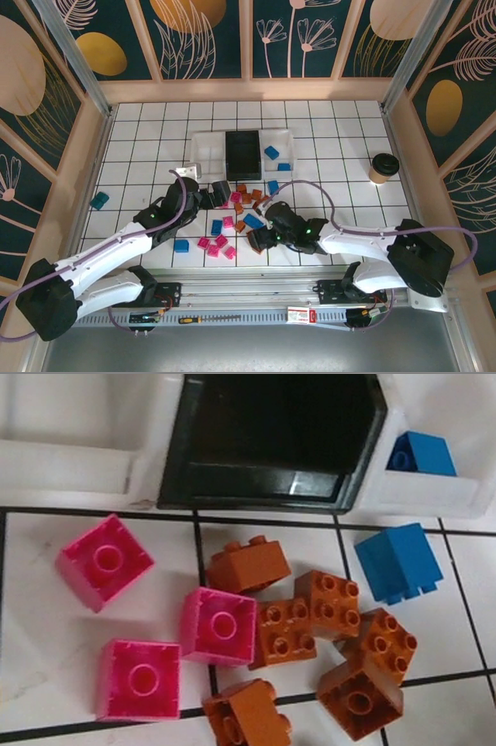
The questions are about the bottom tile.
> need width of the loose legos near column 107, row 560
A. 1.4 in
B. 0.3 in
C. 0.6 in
A
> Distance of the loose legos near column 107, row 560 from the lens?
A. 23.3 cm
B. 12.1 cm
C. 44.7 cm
A
